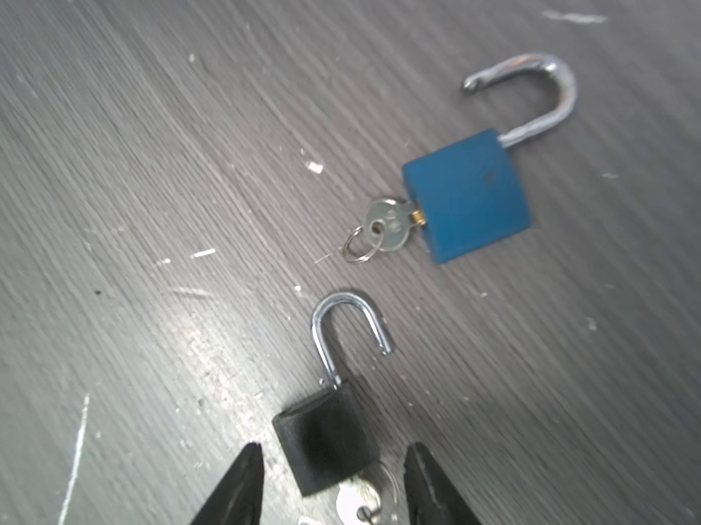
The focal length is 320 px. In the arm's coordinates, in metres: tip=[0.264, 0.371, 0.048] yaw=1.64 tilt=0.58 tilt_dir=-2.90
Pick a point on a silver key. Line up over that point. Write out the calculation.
Silver key: at (360, 507)
Where the gripper would land: (339, 431)
Offset right in the image: about 0.007 m
Offset up in the image: about -0.031 m
Image right, in the arm's axes = (cos(yaw), sin(yaw)) = (cos(1.64), sin(1.64)) = (-0.069, 0.998)
Image up, in the arm's axes = (-sin(yaw), cos(yaw)) = (-0.998, -0.069)
Move = offset right * image right + offset up * image up = 0.007 * (-0.069, 0.998) + (-0.031) * (-0.998, -0.069) = (0.030, 0.009) m
New position = tip + move = (0.264, 0.371) + (0.030, 0.009) = (0.294, 0.380) m
Distance to move = sqrt(0.030^2 + 0.009^2) = 0.031 m
Lined up to begin with (within 0.02 m)? 0.031 >= 0.02, so no
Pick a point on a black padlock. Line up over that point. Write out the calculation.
Black padlock: at (324, 447)
Where the gripper would land: (339, 431)
Offset right in the image: about -0.005 m
Offset up in the image: about -0.006 m
Image right, in the arm's axes = (cos(yaw), sin(yaw)) = (cos(1.64), sin(1.64)) = (-0.069, 0.998)
Image up, in the arm's axes = (-sin(yaw), cos(yaw)) = (-0.998, -0.069)
Move = offset right * image right + offset up * image up = -0.005 * (-0.069, 0.998) + (-0.006) * (-0.998, -0.069) = (0.006, -0.005) m
New position = tip + move = (0.264, 0.371) + (0.006, -0.005) = (0.270, 0.366) m
Distance to move = sqrt(0.006^2 + (-0.005)^2) = 0.008 m
Lined up to begin with (within 0.02 m)? 0.008 < 0.02, so yes
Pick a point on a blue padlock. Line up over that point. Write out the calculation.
Blue padlock: at (464, 202)
Where the gripper would land: (339, 431)
Offset right in the image: about 0.045 m
Offset up in the image: about 0.076 m
Image right, in the arm's axes = (cos(yaw), sin(yaw)) = (cos(1.64), sin(1.64)) = (-0.069, 0.998)
Image up, in the arm's axes = (-sin(yaw), cos(yaw)) = (-0.998, -0.069)
Move = offset right * image right + offset up * image up = 0.045 * (-0.069, 0.998) + 0.076 * (-0.998, -0.069) = (-0.079, 0.040) m
New position = tip + move = (0.264, 0.371) + (-0.079, 0.040) = (0.185, 0.411) m
Distance to move = sqrt((-0.079)^2 + 0.040^2) = 0.089 m
Lined up to begin with (within 0.02 m)? 0.089 >= 0.02, so no
